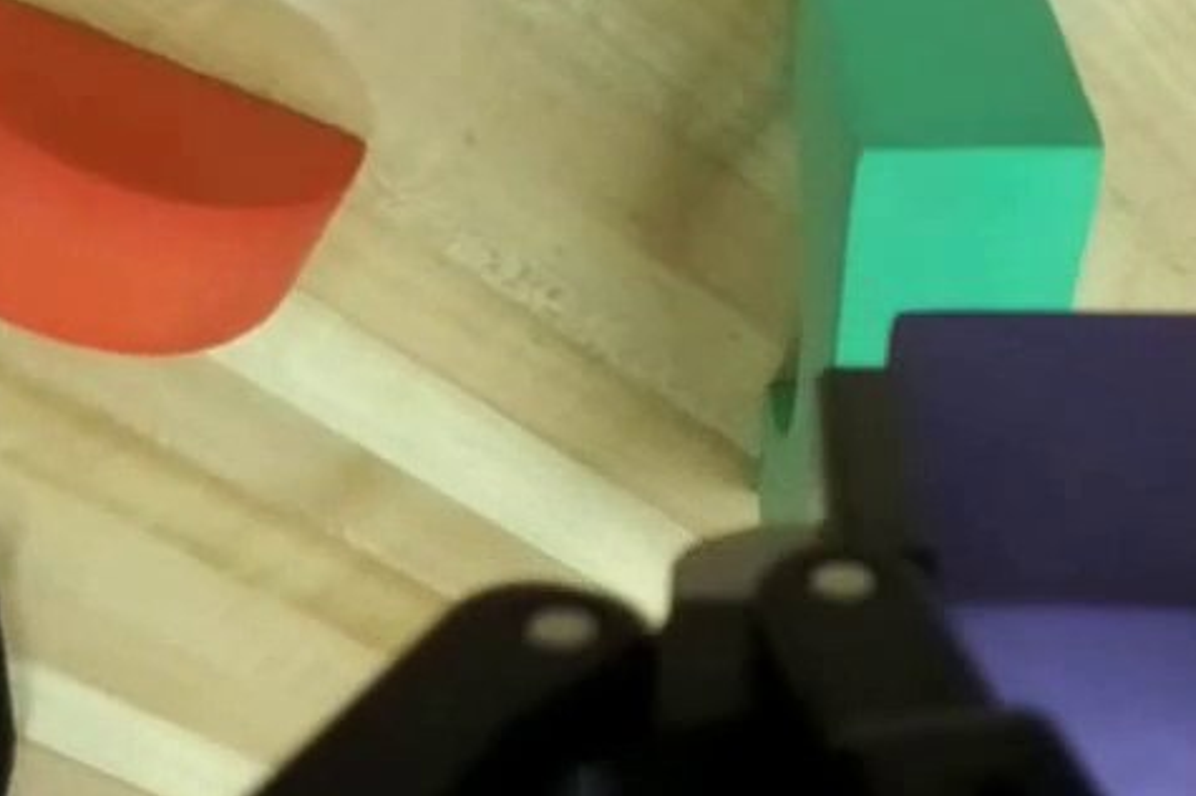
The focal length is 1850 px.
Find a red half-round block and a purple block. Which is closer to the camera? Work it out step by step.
Red half-round block: at (107, 192), depth ≈ 30.2 cm
Purple block: at (1136, 527), depth ≈ 14.9 cm
Comparison: 14.9 < 30.2
Closer: purple block
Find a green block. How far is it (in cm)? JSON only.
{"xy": [945, 117], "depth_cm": 27.0}
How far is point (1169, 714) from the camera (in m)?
0.146
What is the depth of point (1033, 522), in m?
0.150
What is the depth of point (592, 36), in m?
0.336
